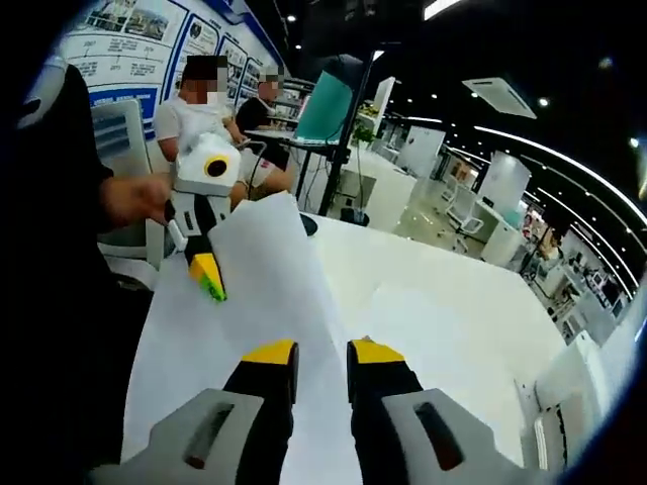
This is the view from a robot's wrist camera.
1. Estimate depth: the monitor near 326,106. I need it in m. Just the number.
0.60
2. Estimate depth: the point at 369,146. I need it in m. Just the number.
2.88
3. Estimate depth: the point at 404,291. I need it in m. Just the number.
0.37
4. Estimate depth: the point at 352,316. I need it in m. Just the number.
0.29
